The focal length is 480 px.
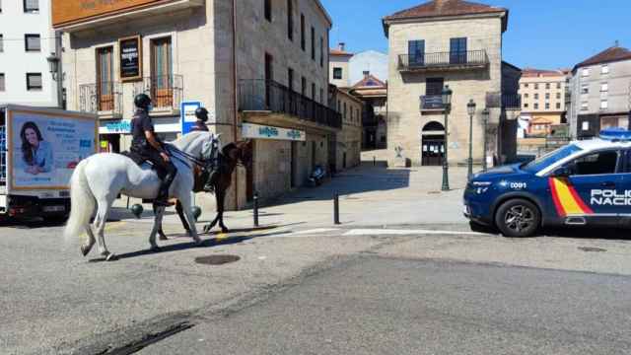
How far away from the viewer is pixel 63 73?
2172cm

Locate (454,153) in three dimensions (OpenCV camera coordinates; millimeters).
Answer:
(12072, -2105, 41469)

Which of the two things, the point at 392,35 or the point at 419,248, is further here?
the point at 392,35

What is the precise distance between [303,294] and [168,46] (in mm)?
13834

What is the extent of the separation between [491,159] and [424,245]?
31358 millimetres

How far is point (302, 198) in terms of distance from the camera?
20750 millimetres

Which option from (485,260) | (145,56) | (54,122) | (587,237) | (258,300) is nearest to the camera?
(258,300)

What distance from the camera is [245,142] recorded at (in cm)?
1072

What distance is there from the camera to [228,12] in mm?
16156

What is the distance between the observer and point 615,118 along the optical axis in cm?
7769

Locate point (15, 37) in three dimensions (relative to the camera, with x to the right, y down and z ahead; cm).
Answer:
(-2464, -1145, 3906)

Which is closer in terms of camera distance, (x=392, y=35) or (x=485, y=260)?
(x=485, y=260)

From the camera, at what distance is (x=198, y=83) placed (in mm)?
16125

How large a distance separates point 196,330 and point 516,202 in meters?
6.91

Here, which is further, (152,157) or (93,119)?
(93,119)

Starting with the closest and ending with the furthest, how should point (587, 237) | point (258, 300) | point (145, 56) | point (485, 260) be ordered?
point (258, 300), point (485, 260), point (587, 237), point (145, 56)

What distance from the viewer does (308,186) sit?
2520 cm

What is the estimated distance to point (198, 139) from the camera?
8.79 metres

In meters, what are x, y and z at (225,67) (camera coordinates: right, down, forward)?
(-3.06, -3.73, 16.16)

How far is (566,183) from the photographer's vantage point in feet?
29.2

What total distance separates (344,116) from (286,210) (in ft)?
78.3

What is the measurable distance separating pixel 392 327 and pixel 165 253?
4810mm

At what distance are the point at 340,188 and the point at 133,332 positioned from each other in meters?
20.8
